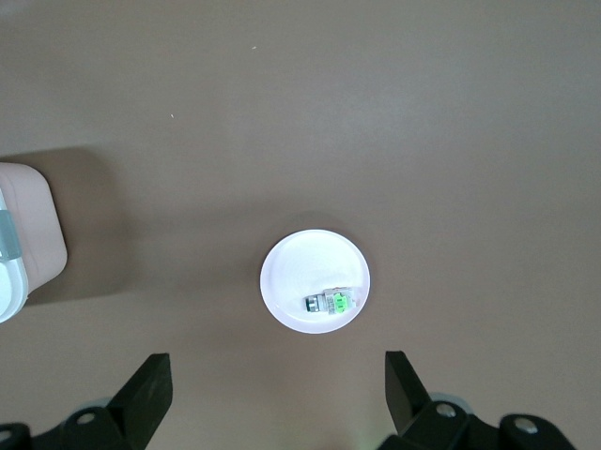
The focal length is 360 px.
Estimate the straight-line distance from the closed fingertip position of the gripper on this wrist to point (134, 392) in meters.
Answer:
0.064

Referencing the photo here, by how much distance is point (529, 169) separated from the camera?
0.589 meters

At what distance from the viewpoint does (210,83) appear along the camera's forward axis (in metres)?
0.569

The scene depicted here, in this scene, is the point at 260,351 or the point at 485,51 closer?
the point at 485,51

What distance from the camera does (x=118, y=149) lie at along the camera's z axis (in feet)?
1.933

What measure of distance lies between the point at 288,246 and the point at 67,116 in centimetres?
41.5

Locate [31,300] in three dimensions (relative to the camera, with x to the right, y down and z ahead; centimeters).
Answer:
(-48.3, 13.2, 64.1)

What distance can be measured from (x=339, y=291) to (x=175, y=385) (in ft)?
1.172

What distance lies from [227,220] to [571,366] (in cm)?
67.2

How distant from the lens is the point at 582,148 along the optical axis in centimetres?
58.2

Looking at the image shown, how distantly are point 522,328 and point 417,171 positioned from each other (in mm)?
346

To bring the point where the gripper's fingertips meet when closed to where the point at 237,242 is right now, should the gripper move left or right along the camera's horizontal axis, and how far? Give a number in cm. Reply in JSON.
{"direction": "left", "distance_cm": 10.0}

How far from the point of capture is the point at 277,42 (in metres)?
0.556

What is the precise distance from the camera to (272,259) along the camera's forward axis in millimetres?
612

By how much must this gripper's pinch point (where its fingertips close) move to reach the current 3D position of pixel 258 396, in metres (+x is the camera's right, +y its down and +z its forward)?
(-0.071, 0.257, 0.510)

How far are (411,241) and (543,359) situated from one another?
33.6 centimetres

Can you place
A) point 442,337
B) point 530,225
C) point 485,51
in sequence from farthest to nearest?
point 442,337, point 530,225, point 485,51

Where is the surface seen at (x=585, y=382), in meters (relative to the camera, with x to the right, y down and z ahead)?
(0.520, 0.288, 0.662)

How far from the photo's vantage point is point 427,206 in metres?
0.603

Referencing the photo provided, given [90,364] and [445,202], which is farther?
[90,364]

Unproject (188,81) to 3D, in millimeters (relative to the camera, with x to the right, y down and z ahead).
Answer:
(-179, -229, 568)

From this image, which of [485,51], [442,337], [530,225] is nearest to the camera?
[485,51]

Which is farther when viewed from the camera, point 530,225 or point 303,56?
point 530,225

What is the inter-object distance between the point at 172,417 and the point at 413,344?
47.3cm

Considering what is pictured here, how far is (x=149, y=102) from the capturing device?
0.575 meters

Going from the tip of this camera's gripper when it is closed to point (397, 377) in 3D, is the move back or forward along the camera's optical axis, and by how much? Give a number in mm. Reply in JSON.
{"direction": "back", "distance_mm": 36}

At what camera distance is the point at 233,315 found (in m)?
0.644
